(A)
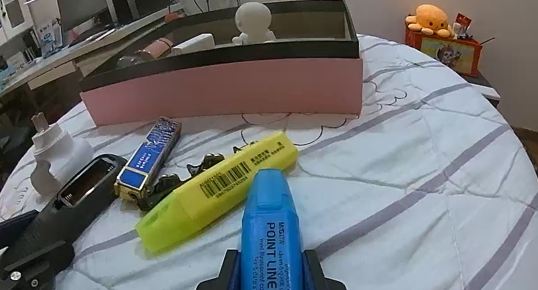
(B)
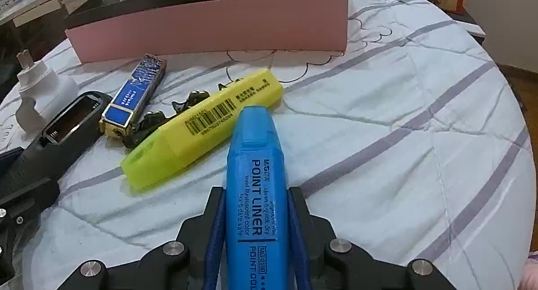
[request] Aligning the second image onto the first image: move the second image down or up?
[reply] Down.
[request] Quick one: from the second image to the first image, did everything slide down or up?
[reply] Down.
